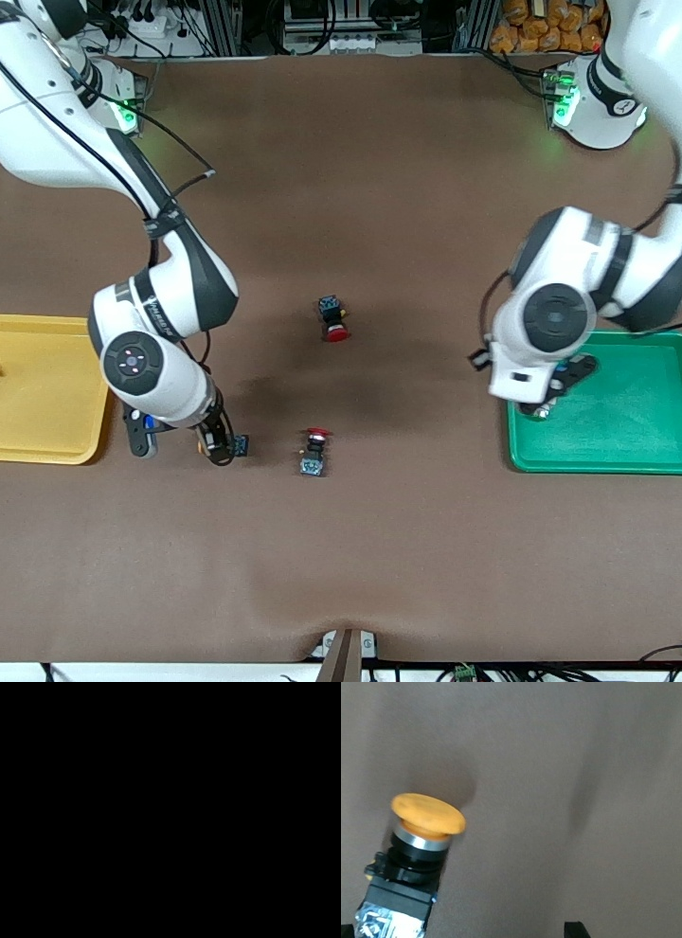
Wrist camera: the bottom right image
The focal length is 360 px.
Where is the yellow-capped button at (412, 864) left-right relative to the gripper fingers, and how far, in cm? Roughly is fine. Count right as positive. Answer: -2
